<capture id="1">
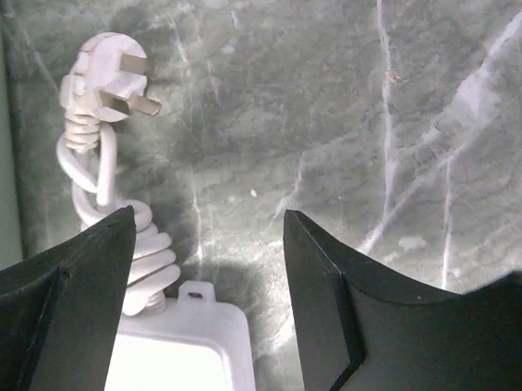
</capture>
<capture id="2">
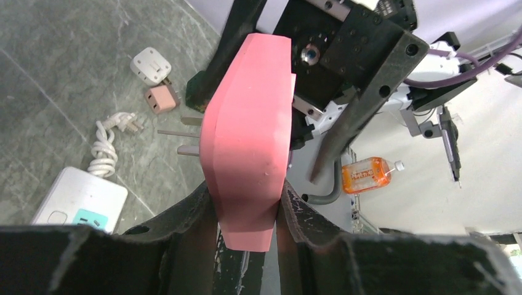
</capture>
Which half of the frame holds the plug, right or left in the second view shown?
Left.
